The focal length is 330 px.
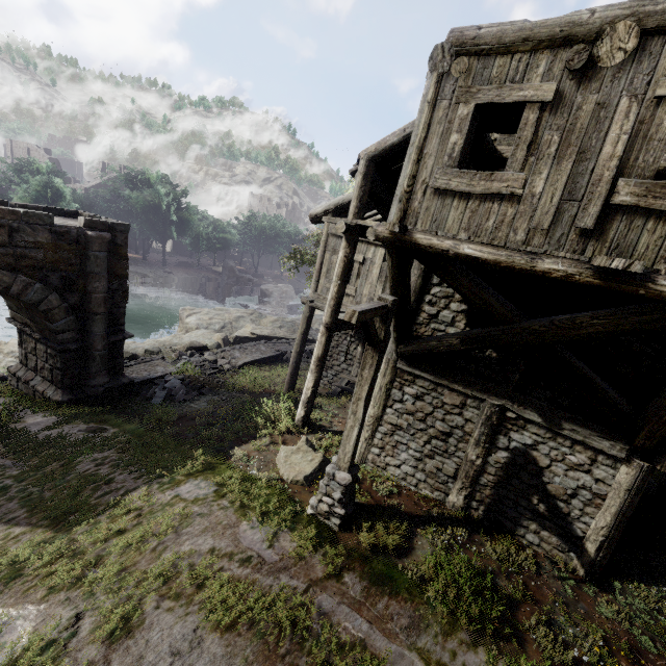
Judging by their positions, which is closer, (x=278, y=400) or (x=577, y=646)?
(x=577, y=646)

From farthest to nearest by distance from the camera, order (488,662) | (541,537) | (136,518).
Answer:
(541,537)
(136,518)
(488,662)

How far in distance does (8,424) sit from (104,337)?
322 cm

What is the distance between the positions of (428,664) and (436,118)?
26.0 ft

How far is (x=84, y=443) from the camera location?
8133 mm

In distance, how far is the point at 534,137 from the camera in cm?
462

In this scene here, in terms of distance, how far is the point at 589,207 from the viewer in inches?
168

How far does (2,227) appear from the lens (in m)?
8.04

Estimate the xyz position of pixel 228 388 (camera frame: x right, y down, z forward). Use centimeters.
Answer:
(-428, 228, 1364)

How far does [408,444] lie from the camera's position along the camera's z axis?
829 cm

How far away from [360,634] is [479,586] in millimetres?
2448

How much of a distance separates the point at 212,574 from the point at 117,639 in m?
1.30

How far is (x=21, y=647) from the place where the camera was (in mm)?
4055

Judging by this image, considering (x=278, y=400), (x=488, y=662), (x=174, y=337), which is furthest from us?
(x=174, y=337)

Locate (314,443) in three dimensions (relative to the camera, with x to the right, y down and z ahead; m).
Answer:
(-0.53, 3.20, 9.62)

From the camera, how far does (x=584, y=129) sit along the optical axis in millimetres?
4293

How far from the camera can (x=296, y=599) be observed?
499 centimetres

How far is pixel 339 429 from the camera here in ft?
36.2

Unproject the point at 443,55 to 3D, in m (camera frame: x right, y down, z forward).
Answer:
(1.69, -4.24, 5.09)

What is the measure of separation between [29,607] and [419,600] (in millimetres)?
5605

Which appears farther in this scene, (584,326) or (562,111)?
(584,326)

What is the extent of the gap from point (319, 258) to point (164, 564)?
9803mm

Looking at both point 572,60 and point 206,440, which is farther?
point 206,440
